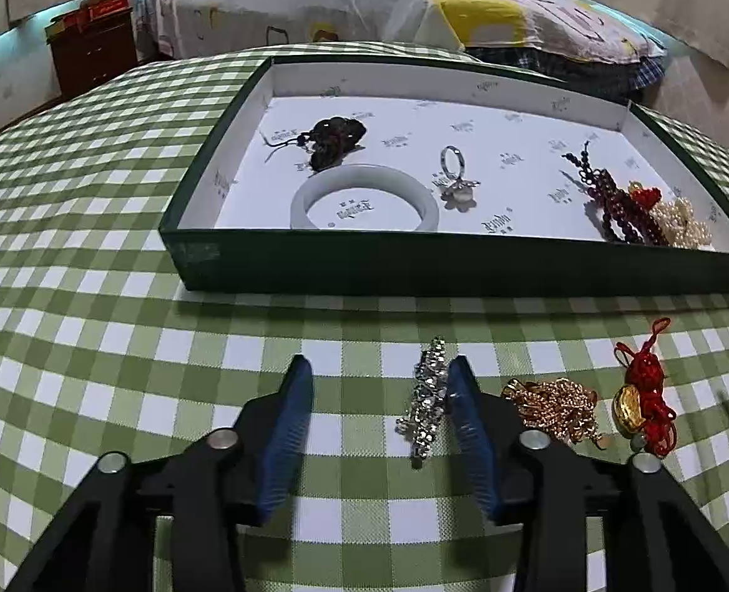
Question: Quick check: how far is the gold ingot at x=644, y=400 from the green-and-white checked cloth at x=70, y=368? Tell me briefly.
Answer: Roughly 23.1 centimetres in a straight line.

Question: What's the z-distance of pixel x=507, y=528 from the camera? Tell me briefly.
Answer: Around 9.9 centimetres.

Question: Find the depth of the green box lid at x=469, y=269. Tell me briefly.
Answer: Estimated at 14.1 centimetres.

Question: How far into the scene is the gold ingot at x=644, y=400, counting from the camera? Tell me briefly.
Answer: It's 11.8 centimetres away.

